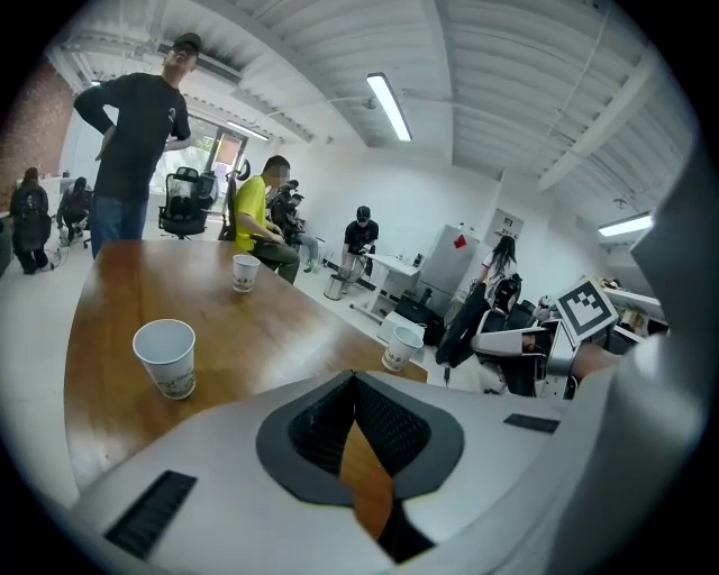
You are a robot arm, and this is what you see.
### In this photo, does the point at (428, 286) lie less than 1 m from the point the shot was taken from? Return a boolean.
False

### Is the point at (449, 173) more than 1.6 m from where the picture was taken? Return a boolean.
True

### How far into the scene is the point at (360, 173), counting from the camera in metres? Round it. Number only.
3.3

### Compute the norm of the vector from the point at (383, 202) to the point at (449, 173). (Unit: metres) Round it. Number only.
1.4

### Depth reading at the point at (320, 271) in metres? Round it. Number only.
3.3

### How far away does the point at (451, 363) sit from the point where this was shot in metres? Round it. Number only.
1.8

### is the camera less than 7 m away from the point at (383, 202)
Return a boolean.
True

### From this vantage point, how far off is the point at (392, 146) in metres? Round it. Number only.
3.0

